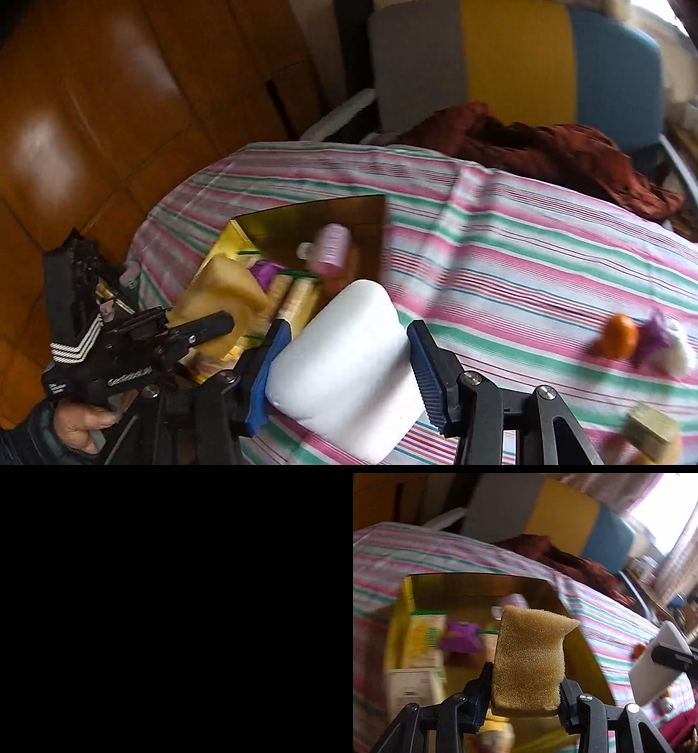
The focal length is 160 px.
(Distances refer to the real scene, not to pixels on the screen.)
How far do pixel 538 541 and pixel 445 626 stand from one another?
517 millimetres

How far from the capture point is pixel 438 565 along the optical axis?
33.1 cm

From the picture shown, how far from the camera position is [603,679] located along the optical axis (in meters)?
0.21

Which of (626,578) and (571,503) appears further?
(626,578)

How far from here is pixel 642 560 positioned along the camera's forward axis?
1.20m

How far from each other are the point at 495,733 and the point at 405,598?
0.23m

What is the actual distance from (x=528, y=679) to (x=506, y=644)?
0.095ft

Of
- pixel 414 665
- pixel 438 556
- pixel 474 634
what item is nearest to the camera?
pixel 414 665

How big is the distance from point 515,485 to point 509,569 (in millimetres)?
720

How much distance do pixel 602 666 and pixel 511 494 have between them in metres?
0.97

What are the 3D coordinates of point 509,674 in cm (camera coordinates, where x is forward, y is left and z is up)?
(9.3, 1.0, -3.6)

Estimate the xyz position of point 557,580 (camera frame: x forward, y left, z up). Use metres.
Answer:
(0.477, -0.097, 0.097)

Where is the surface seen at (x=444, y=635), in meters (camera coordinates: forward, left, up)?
(0.198, 0.108, -0.029)

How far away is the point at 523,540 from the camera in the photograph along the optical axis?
0.59m

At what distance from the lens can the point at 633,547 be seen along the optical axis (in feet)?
4.05

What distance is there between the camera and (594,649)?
328 mm

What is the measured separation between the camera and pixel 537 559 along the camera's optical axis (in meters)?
0.60

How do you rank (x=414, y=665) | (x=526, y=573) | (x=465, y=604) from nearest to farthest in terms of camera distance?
1. (x=414, y=665)
2. (x=465, y=604)
3. (x=526, y=573)

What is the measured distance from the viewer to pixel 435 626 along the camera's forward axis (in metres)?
0.21

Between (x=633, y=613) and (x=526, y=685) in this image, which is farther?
(x=633, y=613)

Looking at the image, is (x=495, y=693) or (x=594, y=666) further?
(x=594, y=666)

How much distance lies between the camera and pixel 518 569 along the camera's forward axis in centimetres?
43.3
